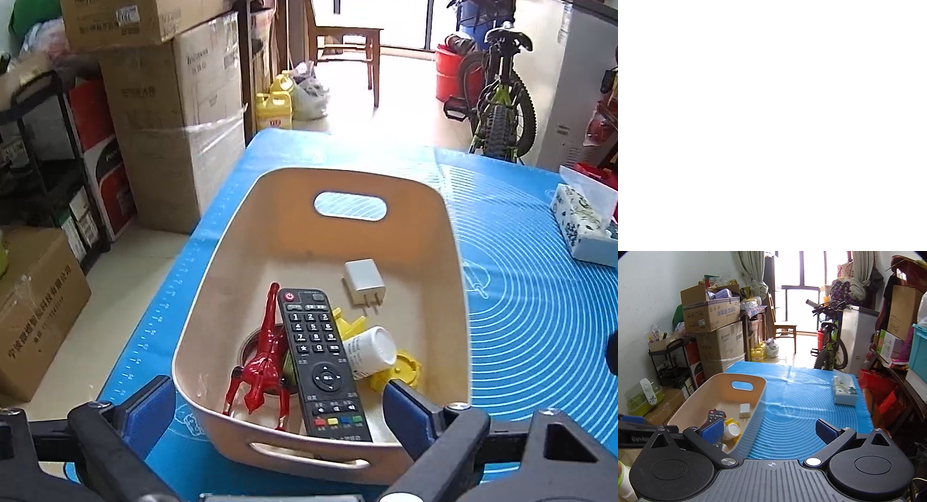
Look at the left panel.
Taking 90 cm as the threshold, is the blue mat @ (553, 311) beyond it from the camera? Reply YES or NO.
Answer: NO.
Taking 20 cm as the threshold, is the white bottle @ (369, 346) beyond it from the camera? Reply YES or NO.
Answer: YES.
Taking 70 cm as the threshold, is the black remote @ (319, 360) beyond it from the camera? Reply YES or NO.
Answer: NO.
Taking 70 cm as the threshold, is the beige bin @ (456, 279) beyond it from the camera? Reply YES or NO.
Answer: NO.
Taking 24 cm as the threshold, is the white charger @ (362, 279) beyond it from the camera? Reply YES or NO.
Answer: YES.
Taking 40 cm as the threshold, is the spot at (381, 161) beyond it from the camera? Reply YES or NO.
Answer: YES.
